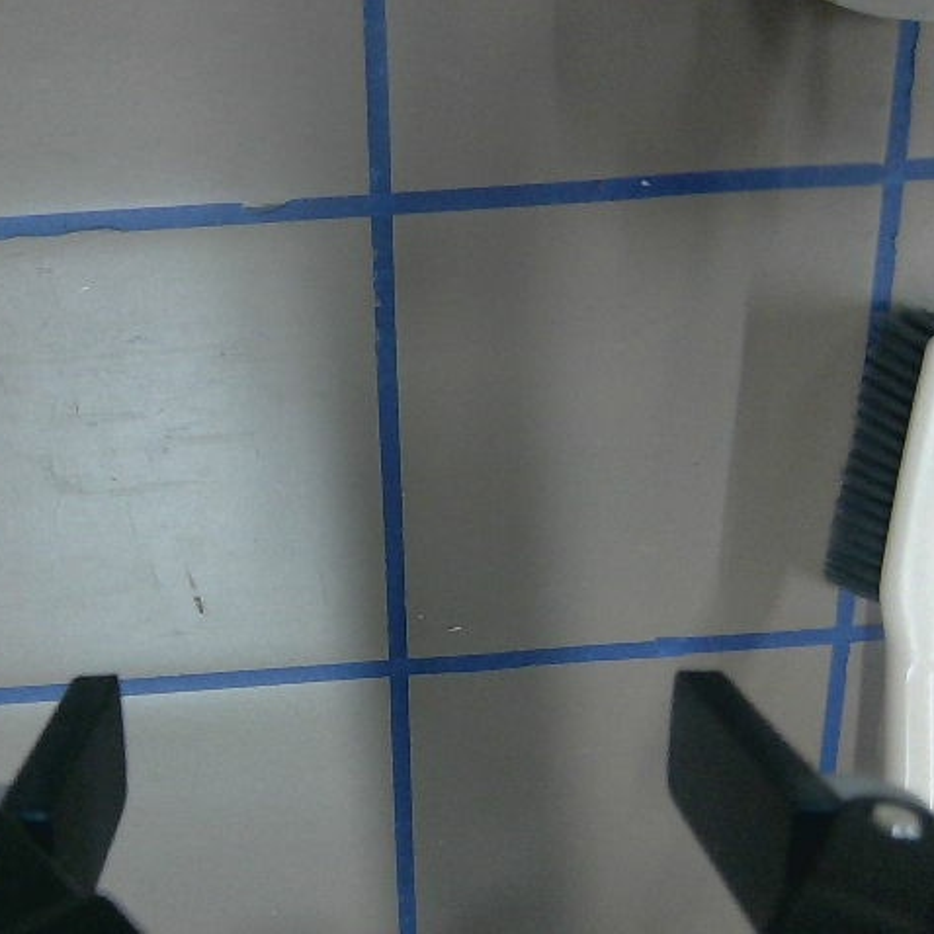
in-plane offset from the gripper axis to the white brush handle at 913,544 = Right: 10 inches, then down: 2 inches
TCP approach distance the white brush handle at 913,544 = 10 inches
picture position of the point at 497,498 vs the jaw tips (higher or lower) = Higher
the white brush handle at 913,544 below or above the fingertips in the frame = Above
